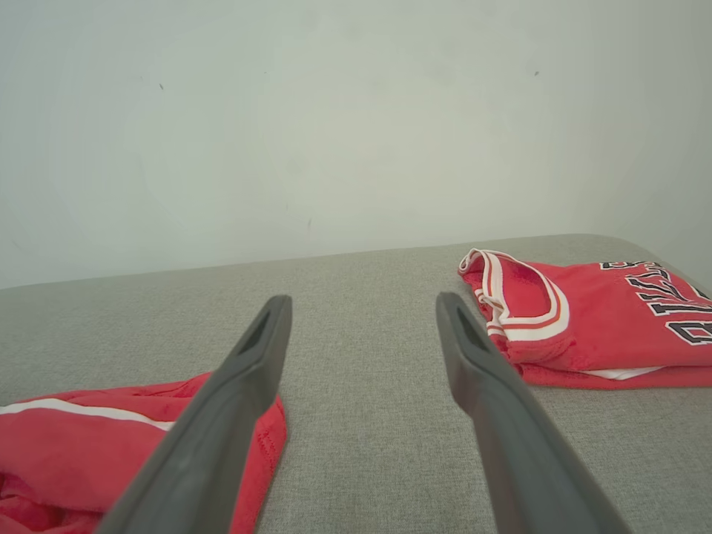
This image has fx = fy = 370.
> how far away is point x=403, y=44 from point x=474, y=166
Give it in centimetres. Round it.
22
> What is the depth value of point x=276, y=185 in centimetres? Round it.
66
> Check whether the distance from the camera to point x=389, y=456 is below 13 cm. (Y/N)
N
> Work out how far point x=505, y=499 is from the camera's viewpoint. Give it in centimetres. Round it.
6
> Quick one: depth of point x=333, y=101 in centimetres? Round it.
60
